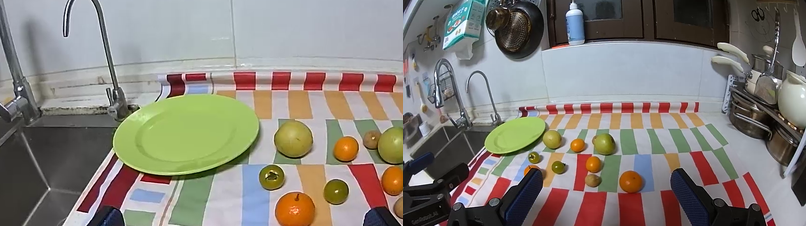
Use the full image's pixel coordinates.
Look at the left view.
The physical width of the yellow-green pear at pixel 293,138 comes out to 5.2 centimeters.
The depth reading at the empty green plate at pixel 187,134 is 43.7 centimeters.
